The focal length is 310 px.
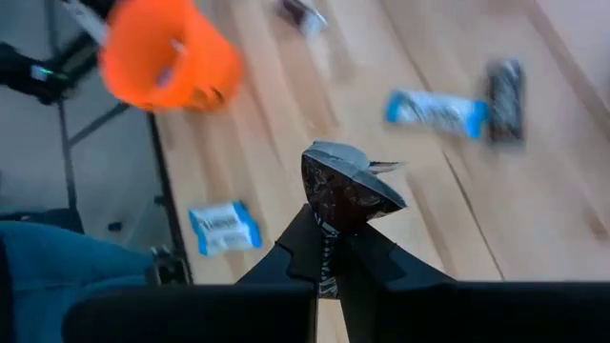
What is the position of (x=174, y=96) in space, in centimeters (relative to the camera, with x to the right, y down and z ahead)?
(-14.6, -8.2, 35.2)

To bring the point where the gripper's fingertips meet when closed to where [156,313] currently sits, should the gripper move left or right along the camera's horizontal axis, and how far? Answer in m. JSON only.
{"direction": "left", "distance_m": 0.027}

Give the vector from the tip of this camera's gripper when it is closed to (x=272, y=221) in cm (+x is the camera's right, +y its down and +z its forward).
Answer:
(-4.9, 4.6, 27.9)

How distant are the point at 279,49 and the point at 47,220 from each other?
45.95 inches

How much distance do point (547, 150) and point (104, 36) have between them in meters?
0.593

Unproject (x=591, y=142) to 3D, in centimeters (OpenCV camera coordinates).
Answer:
(24.6, -2.3, 26.2)

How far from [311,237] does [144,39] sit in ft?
1.437

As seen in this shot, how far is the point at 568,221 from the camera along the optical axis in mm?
263

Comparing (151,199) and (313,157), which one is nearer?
(313,157)

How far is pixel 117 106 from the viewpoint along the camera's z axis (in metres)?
1.891

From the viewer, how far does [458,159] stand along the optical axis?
1.001ft

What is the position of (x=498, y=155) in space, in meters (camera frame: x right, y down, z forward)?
(0.184, -0.013, 0.291)

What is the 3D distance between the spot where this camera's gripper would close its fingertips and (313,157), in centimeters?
2.8

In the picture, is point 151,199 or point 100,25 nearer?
point 100,25

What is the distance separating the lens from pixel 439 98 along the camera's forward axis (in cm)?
30.7

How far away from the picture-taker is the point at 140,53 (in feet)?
1.355

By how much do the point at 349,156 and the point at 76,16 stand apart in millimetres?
562

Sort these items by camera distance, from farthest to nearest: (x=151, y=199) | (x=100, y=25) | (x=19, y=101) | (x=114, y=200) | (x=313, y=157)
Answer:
(x=19, y=101) → (x=114, y=200) → (x=151, y=199) → (x=100, y=25) → (x=313, y=157)

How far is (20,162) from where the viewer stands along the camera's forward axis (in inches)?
91.57

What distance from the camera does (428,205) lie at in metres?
0.313

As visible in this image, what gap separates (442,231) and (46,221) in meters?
1.319

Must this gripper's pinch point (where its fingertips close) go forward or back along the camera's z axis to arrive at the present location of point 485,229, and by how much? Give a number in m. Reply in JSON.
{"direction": "forward", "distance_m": 0.180}

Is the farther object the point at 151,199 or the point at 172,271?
the point at 151,199

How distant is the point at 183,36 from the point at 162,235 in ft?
4.549

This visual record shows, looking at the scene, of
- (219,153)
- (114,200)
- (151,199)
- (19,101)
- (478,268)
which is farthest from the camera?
(19,101)

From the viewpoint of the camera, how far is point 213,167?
0.438 metres

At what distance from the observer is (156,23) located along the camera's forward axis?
406 millimetres
